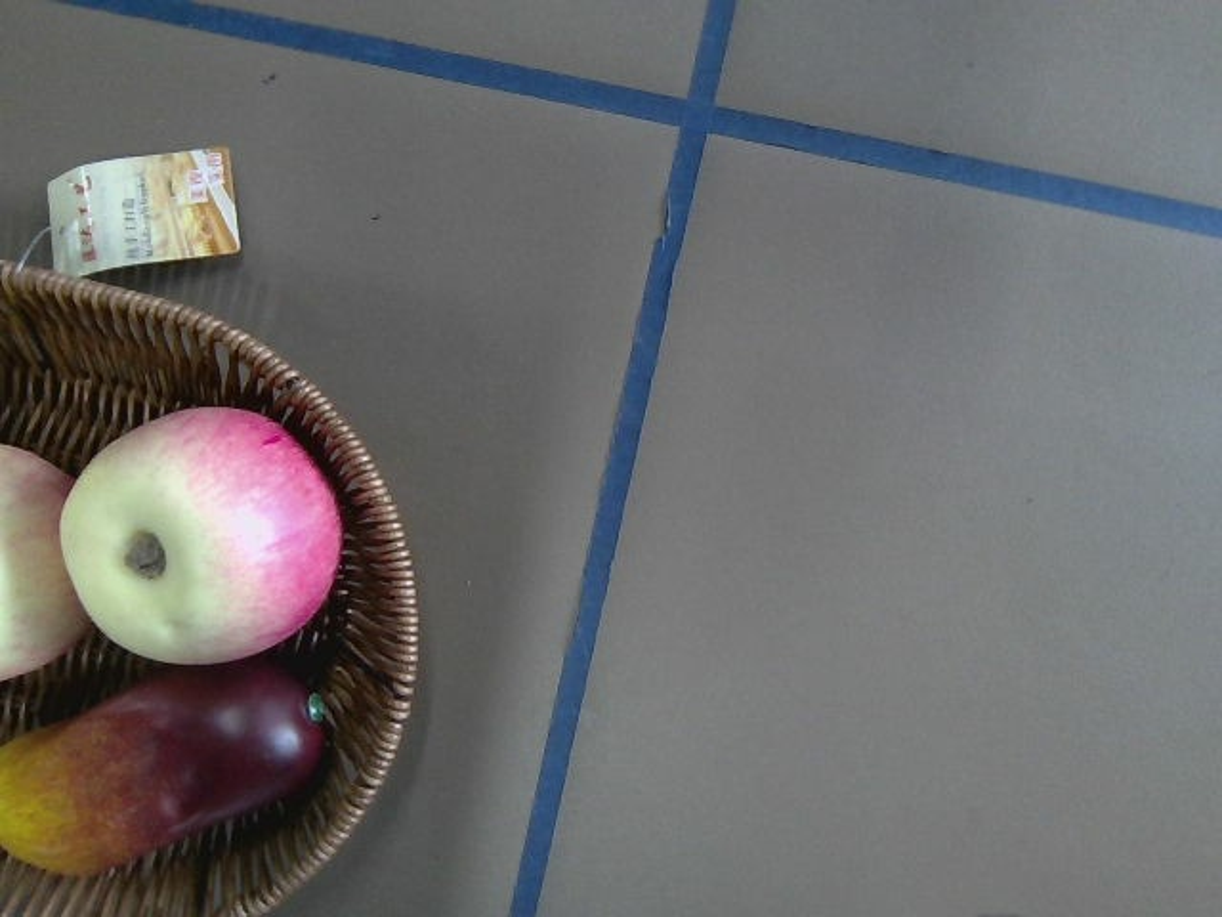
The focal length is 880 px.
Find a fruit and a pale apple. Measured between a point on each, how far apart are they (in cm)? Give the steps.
Fruit: at (197, 746), depth ≈ 27.7 cm
Pale apple: at (201, 533), depth ≈ 25.6 cm
Difference across the image ≈ 7.0 cm
Depth difference = 27.7 - 25.6 = 2.1 cm
Straight-line distance = sqrt(difference across the image^2 + depth difference^2) = sqrt(7.0^2 + 2.1^2) = 7.3 cm
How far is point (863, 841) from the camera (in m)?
0.34
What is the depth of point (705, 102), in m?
0.32
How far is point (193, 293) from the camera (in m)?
0.33
